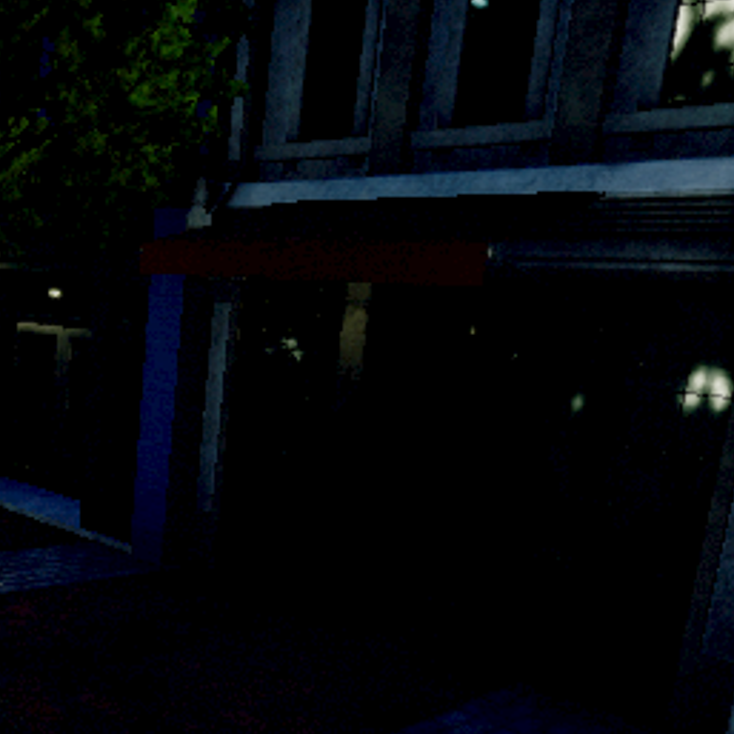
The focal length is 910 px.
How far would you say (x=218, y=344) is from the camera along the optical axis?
9.10m

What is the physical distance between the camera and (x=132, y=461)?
31.6 ft

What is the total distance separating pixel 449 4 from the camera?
7943mm

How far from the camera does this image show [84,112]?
6.42 metres

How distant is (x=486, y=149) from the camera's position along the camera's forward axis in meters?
7.65

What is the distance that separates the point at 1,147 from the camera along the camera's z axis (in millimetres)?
7224

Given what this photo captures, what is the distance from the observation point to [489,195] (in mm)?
7068

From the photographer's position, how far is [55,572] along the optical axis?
820 cm

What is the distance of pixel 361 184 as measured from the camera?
792 centimetres
